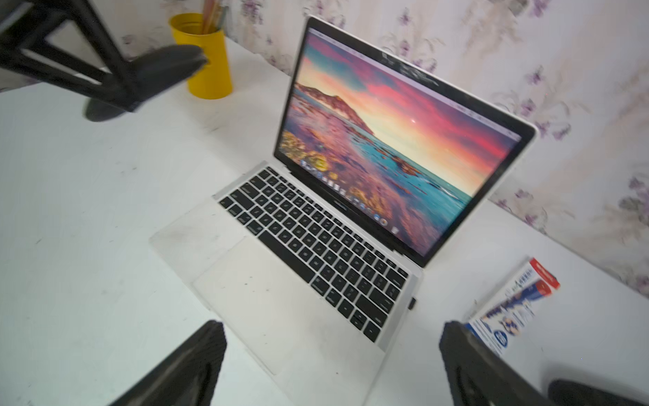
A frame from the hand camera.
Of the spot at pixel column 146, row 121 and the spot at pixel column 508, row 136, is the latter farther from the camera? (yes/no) no
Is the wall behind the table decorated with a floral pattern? Yes, with purplish flowers.
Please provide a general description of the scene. An open silver laptop with a black keyboard rests on a white table, its screen displaying a colorful coastal sunset. A yellow cup holding several slender items stands behind it to the left, and a small white, blue and red package lies to its right. Dark gripper parts intrude at the edges of the view, and the wall behind is covered in a pale floral pattern.
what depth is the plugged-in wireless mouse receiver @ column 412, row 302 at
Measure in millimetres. 307 millimetres
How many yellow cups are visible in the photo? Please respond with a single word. One
